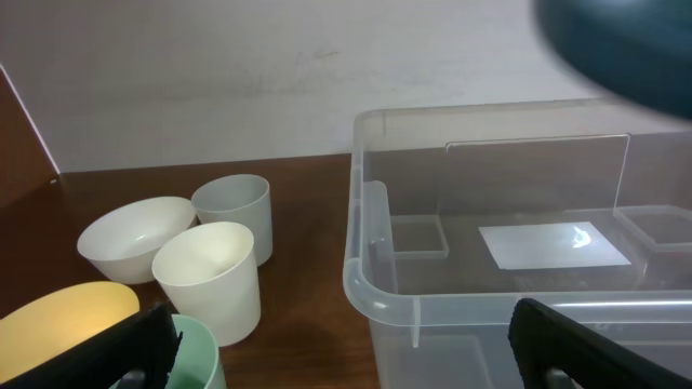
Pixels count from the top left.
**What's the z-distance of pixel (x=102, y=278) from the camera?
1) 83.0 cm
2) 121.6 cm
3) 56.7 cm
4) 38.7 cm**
4)

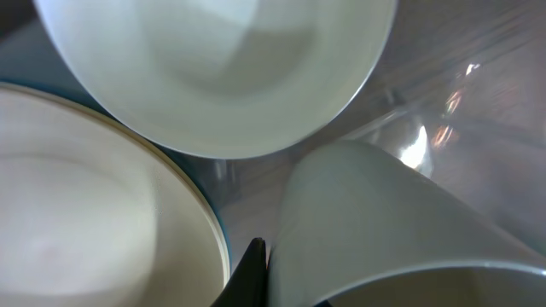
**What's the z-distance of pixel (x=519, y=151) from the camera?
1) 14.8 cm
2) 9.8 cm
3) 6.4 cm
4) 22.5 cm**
4)

